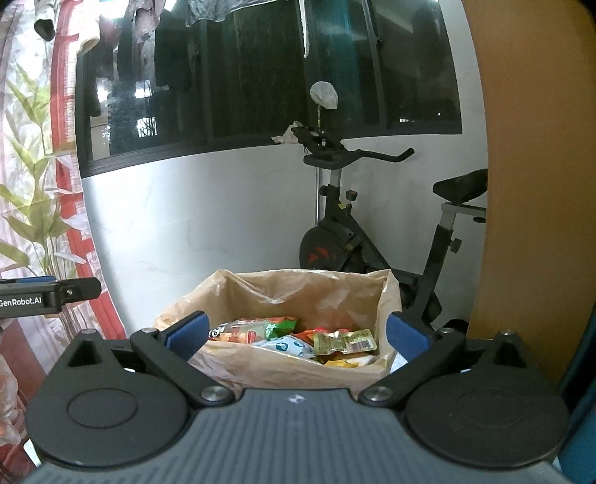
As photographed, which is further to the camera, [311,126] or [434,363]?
[311,126]

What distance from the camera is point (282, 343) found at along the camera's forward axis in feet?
1.138

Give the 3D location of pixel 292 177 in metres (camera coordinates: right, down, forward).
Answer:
(-0.031, -0.393, 1.575)

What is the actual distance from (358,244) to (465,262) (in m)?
0.501

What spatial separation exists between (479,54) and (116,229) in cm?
137.9

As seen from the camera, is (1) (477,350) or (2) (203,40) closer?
(1) (477,350)

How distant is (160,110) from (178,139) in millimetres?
191

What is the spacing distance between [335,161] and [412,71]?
698 millimetres

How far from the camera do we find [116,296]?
1.061m

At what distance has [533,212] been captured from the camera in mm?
390

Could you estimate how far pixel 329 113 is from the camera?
1606mm

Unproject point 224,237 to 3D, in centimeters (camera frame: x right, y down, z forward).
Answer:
(-37.1, -3.8, 138.1)

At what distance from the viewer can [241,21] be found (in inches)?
50.77

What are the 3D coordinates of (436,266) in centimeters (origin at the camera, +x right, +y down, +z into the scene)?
(52.2, 8.1, 95.1)

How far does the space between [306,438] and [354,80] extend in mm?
1791

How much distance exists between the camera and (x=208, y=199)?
1.298m

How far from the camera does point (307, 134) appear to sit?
1.245 metres

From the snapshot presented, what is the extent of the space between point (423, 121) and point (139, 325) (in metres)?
1.682

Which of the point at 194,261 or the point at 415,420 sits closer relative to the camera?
the point at 415,420

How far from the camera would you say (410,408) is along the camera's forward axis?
48 millimetres

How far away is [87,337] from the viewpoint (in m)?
0.068

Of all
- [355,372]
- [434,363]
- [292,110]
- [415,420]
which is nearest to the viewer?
[415,420]

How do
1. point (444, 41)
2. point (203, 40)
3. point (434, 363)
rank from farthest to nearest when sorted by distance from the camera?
point (203, 40) > point (444, 41) > point (434, 363)
